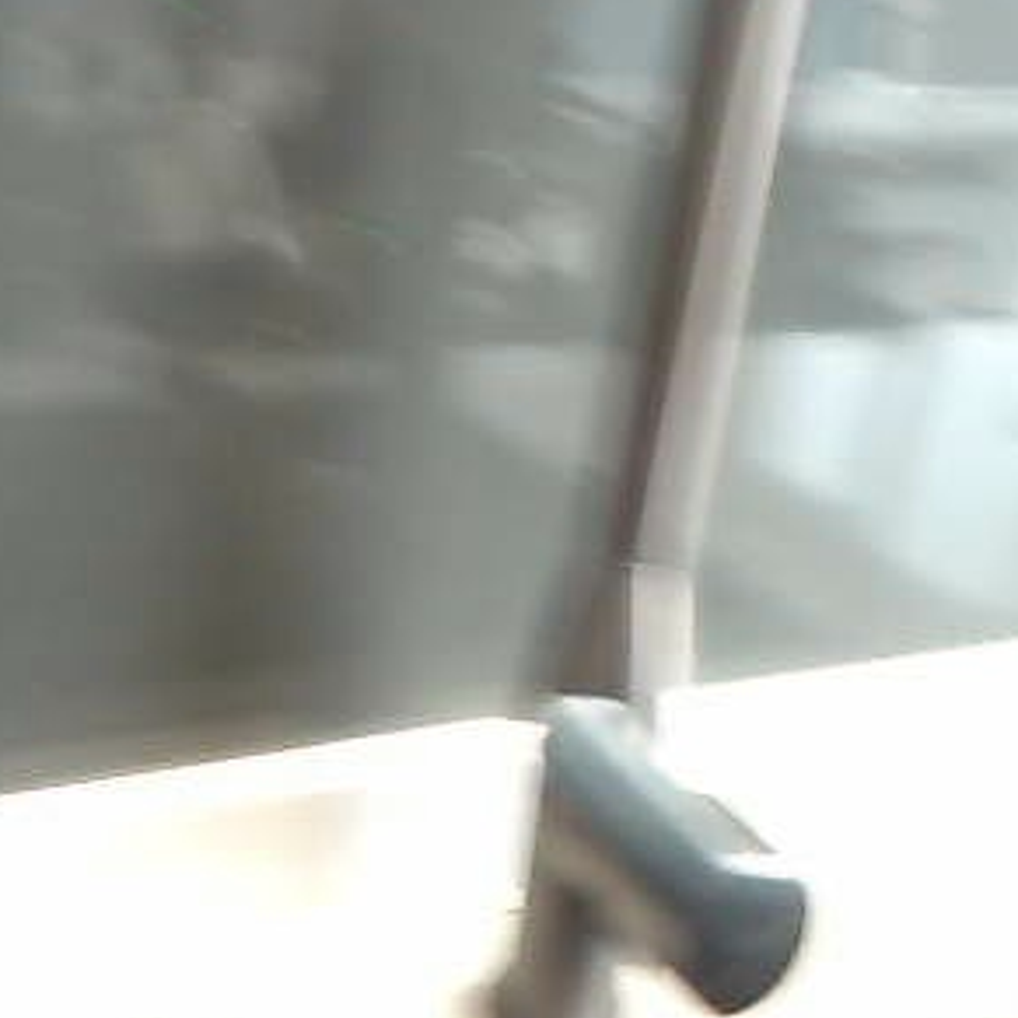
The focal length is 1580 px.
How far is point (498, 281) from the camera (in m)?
0.462
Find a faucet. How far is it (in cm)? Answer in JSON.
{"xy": [648, 869], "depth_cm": 37.3}
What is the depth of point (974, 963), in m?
0.486
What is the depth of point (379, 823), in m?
0.478
